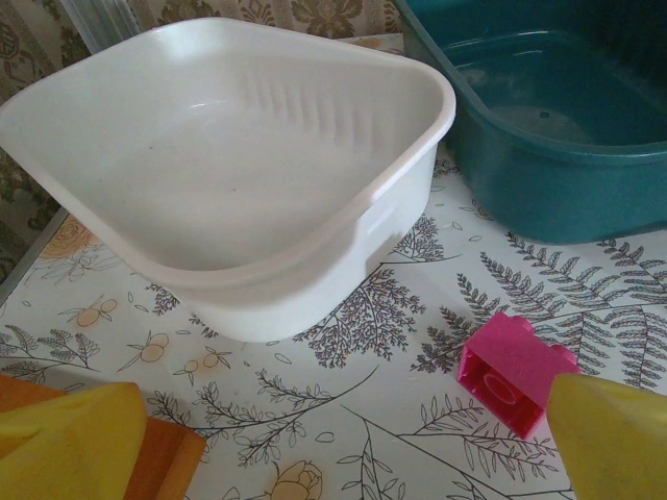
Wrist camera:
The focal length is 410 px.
Distance of the spot at pixel (618,86) from camera < 16 cm?
A. Yes B. No
-> B
I want to know how far the spot at pixel (633,476) is from the spot at pixel (101,173).
A. 19.9 cm B. 12.1 cm C. 54.1 cm D. 32.9 cm
-> D
Estimate depth: the spot at pixel (459,106).
A. 19.8 cm B. 36.8 cm
-> A
i need the depth for the spot at pixel (468,155)
A. 11.7 cm B. 20.5 cm
-> B
What's the 3D distance the spot at pixel (618,86) to the spot at pixel (468,155)?
A. 16.1 cm B. 34.1 cm C. 72.1 cm
-> A
How far is the spot at pixel (459,106) away from the spot at pixel (448,272)?
A. 4.6 cm B. 8.1 cm C. 2.6 cm D. 14.4 cm
-> B
Can you see whether the spot at pixel (101,173) or the spot at pixel (448,272) is farther from the camera?
A. the spot at pixel (101,173) B. the spot at pixel (448,272)
-> A
Estimate the camera's range to the spot at pixel (362,372).
A. 16.9 cm B. 54.1 cm C. 30.2 cm D. 96.7 cm
-> A
